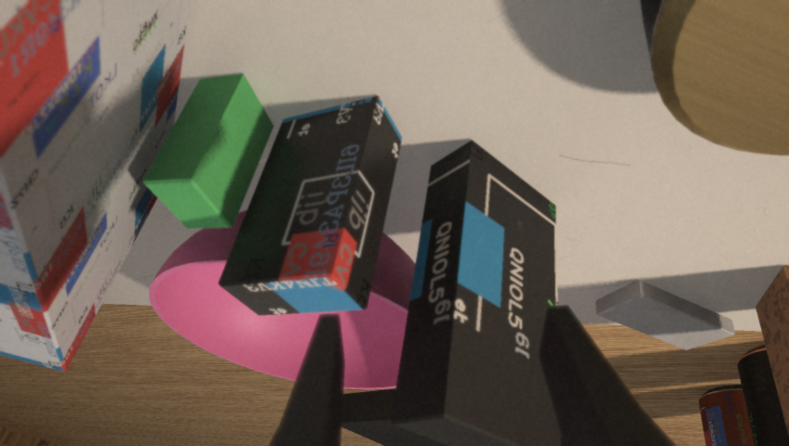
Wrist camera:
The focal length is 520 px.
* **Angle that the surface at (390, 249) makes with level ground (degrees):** 57°
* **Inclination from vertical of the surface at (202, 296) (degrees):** 24°
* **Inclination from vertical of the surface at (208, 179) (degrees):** 0°
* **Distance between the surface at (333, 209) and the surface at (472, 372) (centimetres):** 6.5 centimetres
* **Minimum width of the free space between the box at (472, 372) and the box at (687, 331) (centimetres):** 7.4 centimetres
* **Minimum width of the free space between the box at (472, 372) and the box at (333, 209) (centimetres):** 1.9 centimetres
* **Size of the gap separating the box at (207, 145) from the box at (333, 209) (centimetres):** 0.6 centimetres
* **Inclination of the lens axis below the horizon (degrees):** 34°
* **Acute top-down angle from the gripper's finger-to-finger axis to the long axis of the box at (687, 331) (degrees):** 26°
